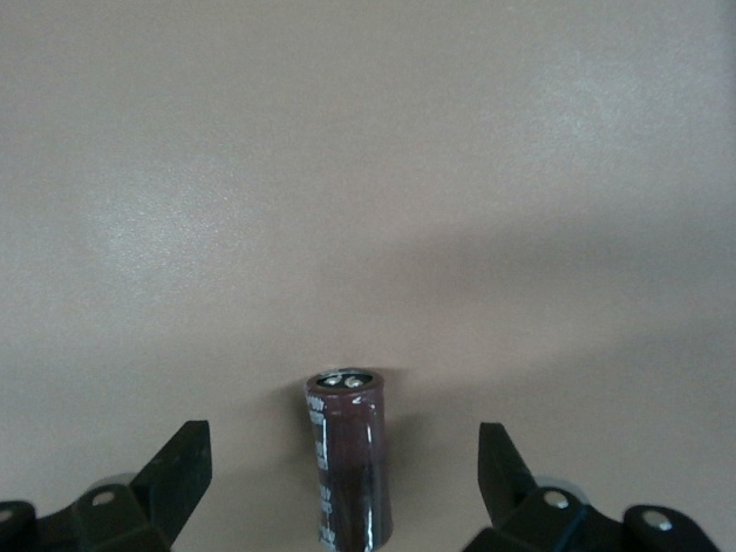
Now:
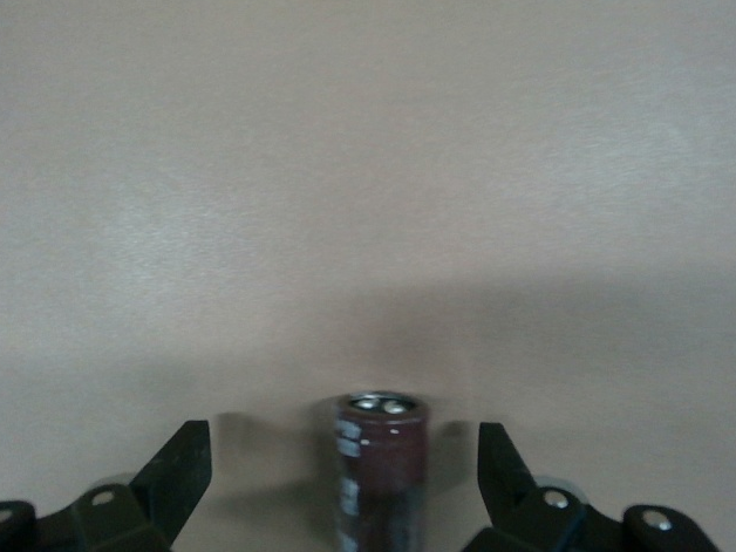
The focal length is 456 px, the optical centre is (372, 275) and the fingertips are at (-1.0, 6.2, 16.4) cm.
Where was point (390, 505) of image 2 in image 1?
[359, 478]
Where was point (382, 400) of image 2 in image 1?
[345, 376]
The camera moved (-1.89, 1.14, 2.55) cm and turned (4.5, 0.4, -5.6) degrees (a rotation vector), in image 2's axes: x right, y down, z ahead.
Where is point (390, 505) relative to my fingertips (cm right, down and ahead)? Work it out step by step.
In image 1: (359, 478)
Lens distortion: small
Without the rotation = (359, 478) rotated by (-4.5, -0.4, 5.6) degrees = (333, 520)
Disparity in x = 333 - 390 = -57 px
Pixels from centre = 333 - 372 = -39 px
Depth = (focal length * move right - pixels from centre * move ahead) / disparity = (456 * (-1.89) - (-39) * 2.55) / (-57) = (-861.84 - (-99.45)) / (-57) = -762.39 / (-57) = 13.4 cm
Right of the camera = (x - centre x) * depth / focal length = (390 - 372) * 13.4 / 456 = 0.5 cm
Down from the camera = (y - centre y) * depth / focal length = (505 - 275) * 13.4 / 456 = 6.8 cm
From the fingertips = (right, down, depth) - fingertips = (0.5, 6.8, 13.4) - (-1.0, 6.2, 16.4) = (1.5, 0.6, -3.0) cm
Would closing now pinch that exact spot? maybe
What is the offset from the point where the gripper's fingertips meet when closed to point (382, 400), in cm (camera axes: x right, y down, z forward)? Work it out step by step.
In image 1: (345, 376)
Lens distortion: small
Without the rotation = (345, 376) rotated by (-4.5, -0.4, 5.6) degrees = (330, 411)
Disparity in x = 330 - 382 = -52 px
Pixels from centre = 330 - 372 = -42 px
Depth = (focal length * move right - pixels from centre * move ahead) / disparity = (456 * (-1.89) - (-42) * 2.55) / (-52) = (-861.84 - (-107.1)) / (-52) = -754.74 / (-52) = 14.5 cm
Right of the camera = (x - centre x) * depth / focal length = (382 - 372) * 14.5 / 456 = 0.3 cm
Down from the camera = (y - centre y) * depth / focal length = (400 - 275) * 14.5 / 456 = 4.0 cm
From the fingertips = (right, down, depth) - fingertips = (0.3, 4.0, 14.5) - (-1.0, 6.2, 16.4) = (1.3, -2.2, -1.9) cm
Would closing now pinch that exact spot? no
